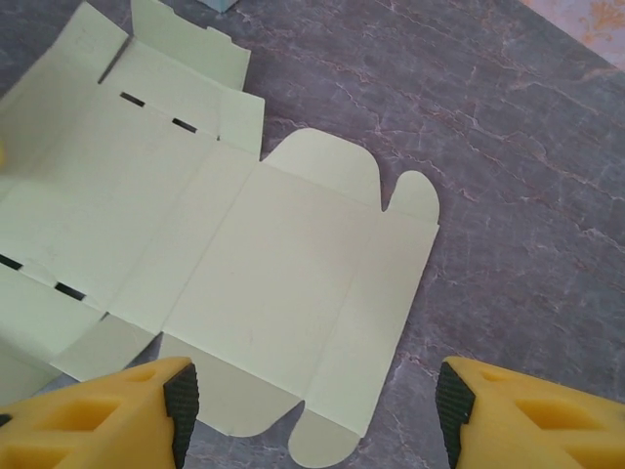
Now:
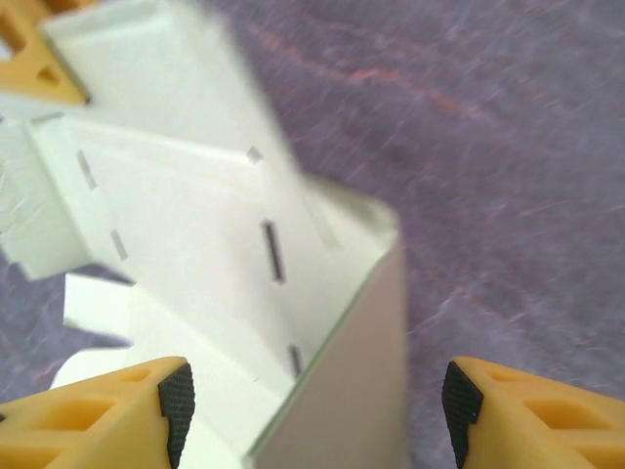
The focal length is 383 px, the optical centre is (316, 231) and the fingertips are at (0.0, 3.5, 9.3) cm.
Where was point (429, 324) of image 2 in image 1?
[386, 391]
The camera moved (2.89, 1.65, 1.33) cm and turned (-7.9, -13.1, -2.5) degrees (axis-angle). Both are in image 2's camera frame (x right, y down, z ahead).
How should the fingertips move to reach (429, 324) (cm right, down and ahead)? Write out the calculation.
In image 1: (386, 391)
Lens distortion: small
With the camera's turn undone = (386, 391) rotated by (7.9, 13.1, 2.5) degrees = (470, 345)
Shift in x = 470 - 429 = 41 px
Pixels from centre = 470 - 316 = 154 px
Depth = (focal length * move right - pixels from centre * move ahead) / shift = (383 * 2.89 - 154 * 1.33) / 41 = (1106.87 - 204.82) / 41 = 902.05 / 41 = 22.0 cm
Right of the camera = (x - centre x) * depth / focal length = (429 - 316) * 22.0 / 383 = 6.5 cm
Down from the camera = (y - centre y) * depth / focal length = (324 - 231) * 22.0 / 383 = 5.3 cm
Offset = (right, down, depth) - fingertips = (6.5, 5.3, 22.0) - (0.0, 3.5, 9.3) = (6.5, 1.8, 12.7) cm
Would the fingertips close on that exact spot? no
